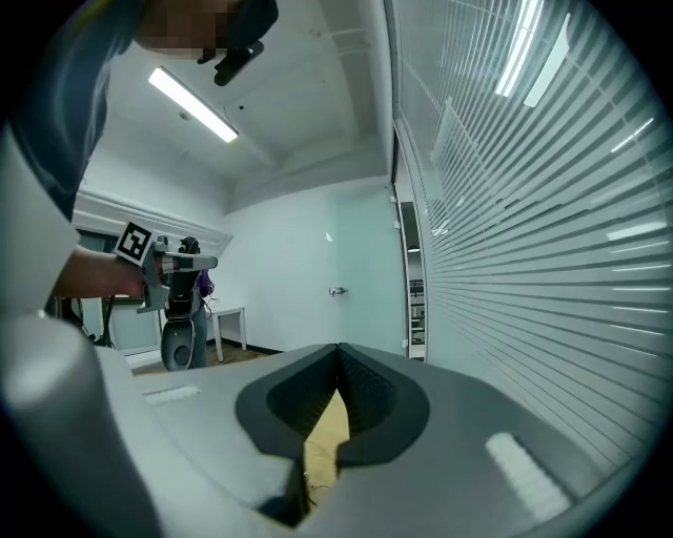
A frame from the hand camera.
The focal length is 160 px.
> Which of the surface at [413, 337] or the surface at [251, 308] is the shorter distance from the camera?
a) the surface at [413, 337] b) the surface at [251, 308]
a)
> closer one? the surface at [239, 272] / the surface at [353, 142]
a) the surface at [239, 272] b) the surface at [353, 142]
b)
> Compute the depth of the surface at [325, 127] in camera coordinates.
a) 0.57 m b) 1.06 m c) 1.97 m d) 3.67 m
c)
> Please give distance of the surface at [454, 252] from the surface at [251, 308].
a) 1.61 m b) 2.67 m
b)
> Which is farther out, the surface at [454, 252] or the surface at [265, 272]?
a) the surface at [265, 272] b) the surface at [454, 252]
a)
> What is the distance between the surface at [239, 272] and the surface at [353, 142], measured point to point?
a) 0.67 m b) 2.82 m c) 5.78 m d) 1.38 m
b)
